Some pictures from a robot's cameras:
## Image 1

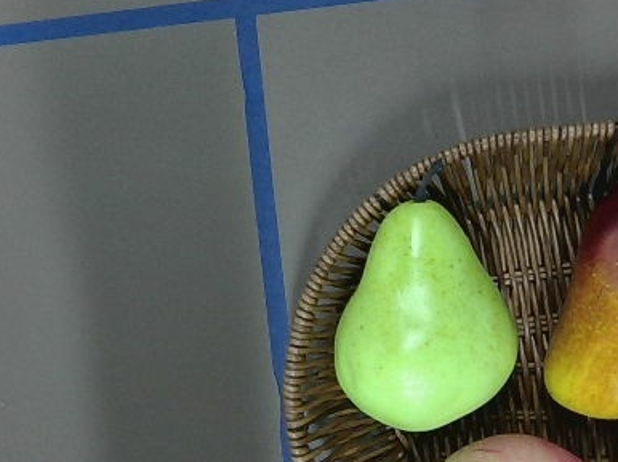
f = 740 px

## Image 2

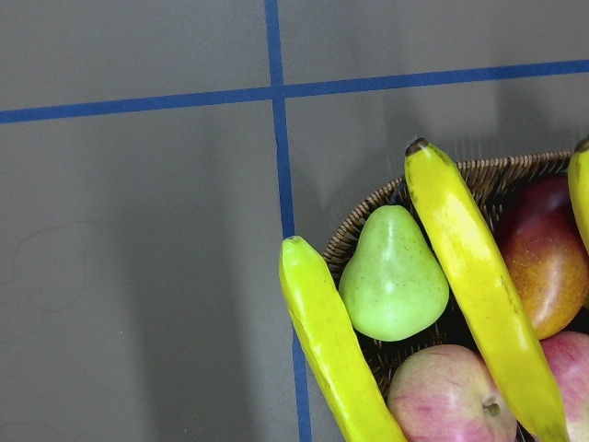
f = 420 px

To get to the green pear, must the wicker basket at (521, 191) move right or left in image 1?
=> left
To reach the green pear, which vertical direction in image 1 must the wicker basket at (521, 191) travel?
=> down
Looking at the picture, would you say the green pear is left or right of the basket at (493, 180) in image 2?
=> left
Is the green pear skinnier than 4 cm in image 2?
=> No
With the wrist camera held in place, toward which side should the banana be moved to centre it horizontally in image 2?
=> left
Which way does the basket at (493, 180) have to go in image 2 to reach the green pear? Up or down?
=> down
